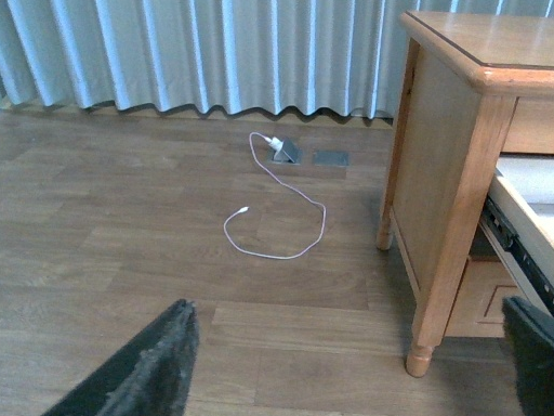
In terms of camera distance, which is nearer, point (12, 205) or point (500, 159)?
point (500, 159)

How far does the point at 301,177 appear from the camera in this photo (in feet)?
4.427

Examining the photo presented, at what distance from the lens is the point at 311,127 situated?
1723 mm

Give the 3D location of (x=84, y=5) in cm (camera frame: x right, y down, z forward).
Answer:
(-68.5, -72.1, 161.5)

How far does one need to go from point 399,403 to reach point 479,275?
25.1 cm

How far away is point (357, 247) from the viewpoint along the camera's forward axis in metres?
1.026

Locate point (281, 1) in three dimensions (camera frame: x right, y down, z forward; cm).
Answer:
(1.9, -73.0, 156.5)

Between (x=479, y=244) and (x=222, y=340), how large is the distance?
1.573 feet

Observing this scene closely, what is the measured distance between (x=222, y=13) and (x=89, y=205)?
0.829m

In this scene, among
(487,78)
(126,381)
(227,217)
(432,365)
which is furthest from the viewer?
(227,217)

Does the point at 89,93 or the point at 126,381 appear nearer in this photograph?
the point at 126,381

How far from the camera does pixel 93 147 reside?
1562 mm

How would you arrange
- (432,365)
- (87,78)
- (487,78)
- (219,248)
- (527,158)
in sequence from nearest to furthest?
(487,78)
(527,158)
(432,365)
(219,248)
(87,78)

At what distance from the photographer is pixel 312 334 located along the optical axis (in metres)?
0.794

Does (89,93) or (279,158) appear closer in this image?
(279,158)

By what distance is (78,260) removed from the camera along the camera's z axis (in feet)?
3.278

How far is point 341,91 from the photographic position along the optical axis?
170.6 centimetres

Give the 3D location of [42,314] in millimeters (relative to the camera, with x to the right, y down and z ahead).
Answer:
(-455, 208, 852)

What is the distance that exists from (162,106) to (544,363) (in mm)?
1831

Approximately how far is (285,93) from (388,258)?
3.230ft

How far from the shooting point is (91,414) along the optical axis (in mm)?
68

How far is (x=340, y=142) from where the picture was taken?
1588mm

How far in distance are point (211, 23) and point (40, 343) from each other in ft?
4.087
